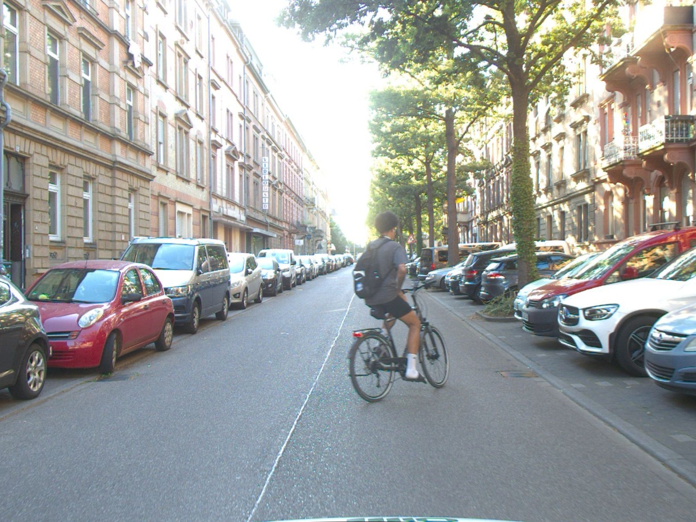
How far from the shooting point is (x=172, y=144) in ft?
108

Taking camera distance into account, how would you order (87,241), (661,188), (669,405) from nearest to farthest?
(669,405)
(87,241)
(661,188)

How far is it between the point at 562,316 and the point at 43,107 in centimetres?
1603

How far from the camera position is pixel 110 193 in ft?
81.7

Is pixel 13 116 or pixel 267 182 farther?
pixel 267 182

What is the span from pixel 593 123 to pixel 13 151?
25.1 metres

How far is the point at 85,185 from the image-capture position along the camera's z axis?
23770mm

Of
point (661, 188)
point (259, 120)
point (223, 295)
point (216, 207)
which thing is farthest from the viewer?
point (259, 120)

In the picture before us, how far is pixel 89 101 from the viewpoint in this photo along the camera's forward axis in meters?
23.8

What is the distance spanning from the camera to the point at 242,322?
669 inches

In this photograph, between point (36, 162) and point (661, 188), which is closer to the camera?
point (36, 162)

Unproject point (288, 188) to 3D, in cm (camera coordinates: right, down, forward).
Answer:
(-658, -773, 7820)

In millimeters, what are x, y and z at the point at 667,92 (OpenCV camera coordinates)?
(11563, -5815, 25073)

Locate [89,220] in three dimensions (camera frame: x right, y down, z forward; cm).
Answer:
(-865, -129, 2375)

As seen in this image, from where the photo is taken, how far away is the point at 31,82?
19094mm

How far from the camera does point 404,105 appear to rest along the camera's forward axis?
2902cm

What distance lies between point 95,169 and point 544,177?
28.4 meters

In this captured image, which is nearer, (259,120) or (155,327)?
(155,327)

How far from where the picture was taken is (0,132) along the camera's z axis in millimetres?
17169

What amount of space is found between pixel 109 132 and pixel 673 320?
21486 mm

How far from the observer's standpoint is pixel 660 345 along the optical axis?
7147 mm

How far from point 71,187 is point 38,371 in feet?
48.3

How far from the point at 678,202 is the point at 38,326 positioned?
22.5 metres
